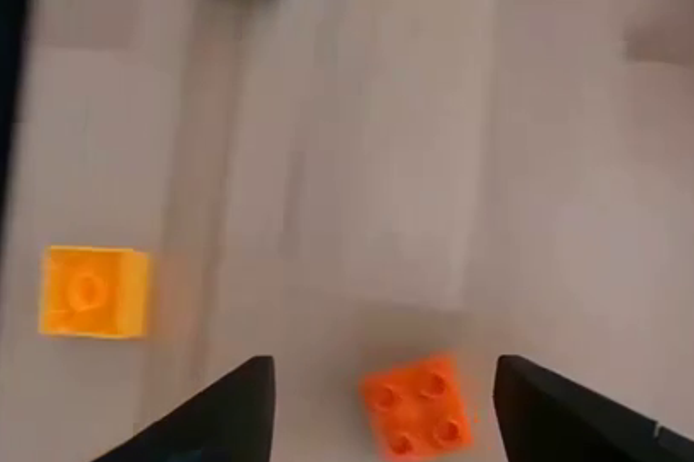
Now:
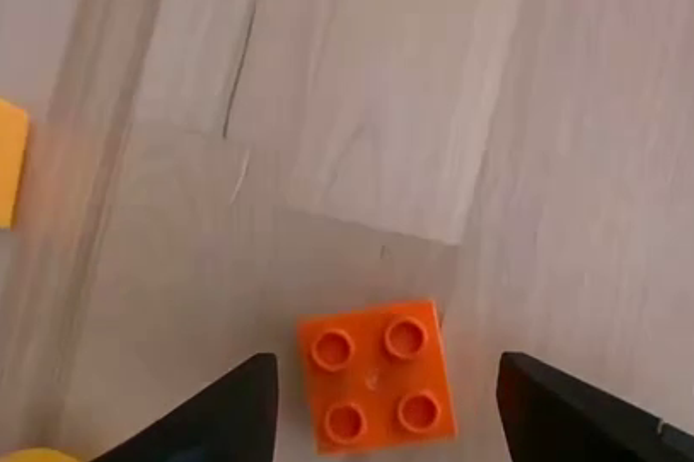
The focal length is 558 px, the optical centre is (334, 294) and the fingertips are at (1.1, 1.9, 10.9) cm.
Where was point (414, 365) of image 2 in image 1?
[440, 403]
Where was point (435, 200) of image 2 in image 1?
[440, 279]
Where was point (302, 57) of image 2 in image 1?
[334, 185]
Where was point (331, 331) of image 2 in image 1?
[381, 385]
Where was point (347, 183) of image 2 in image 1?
[376, 274]
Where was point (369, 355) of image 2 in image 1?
[408, 398]
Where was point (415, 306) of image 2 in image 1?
[436, 362]
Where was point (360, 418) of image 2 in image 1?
[408, 440]
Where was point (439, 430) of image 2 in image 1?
[462, 444]
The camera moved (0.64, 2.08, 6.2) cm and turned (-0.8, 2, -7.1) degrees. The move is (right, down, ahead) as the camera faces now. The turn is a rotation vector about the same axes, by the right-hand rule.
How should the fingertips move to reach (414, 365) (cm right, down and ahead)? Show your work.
Same point in image 1: (440, 403)
Lens distortion: small
With the camera's turn undone = (440, 403) rotated by (0.8, -2, 7.1) degrees = (406, 405)
Shift in y = 405 - 365 = 40 px
Pixels from centre = 405 - 294 = 111 px
Depth = (focal length × move down - pixels from centre × move ahead) / shift = (558 × 2.08 - 111 × 6.2) / 40 = (1160.64 - 688.2) / 40 = 472.44 / 40 = 11.8 cm
Right of the camera = (x - centre x) × depth / focal length = (414 - 334) × 11.8 / 558 = 1.7 cm
Down from the camera = (y - centre y) × depth / focal length = (365 - 294) × 11.8 / 558 = 1.5 cm
Offset = (right, down, depth) - fingertips = (1.7, 1.5, 11.8) - (1.1, 1.9, 10.9) = (0.6, -0.4, 0.9) cm
Between the fingers? maybe
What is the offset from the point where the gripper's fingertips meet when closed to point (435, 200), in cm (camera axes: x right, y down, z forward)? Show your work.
Same point in image 1: (440, 279)
Lens distortion: small
With the camera's turn undone = (440, 279) rotated by (0.8, -2, 7.1) degrees = (422, 283)
Shift in y = 283 - 200 = 83 px
Pixels from centre = 283 - 294 = -11 px
Depth = (focal length × move down - pixels from centre × move ahead) / shift = (558 × 2.08 - (-11) × 6.2) / 83 = (1160.64 - (-68.2)) / 83 = 1228.84 / 83 = 14.8 cm
Right of the camera = (x - centre x) × depth / focal length = (435 - 334) × 14.8 / 558 = 2.7 cm
Down from the camera = (y - centre y) × depth / focal length = (200 - 294) × 14.8 / 558 = -2.5 cm
Offset = (right, down, depth) - fingertips = (2.7, -2.5, 14.8) - (1.1, 1.9, 10.9) = (1.6, -4.4, 3.9) cm
Between the fingers? no
